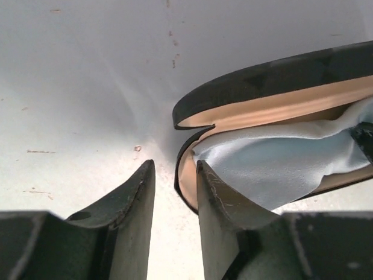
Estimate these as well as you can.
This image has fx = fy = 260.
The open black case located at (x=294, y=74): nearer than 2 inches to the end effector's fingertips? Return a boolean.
False

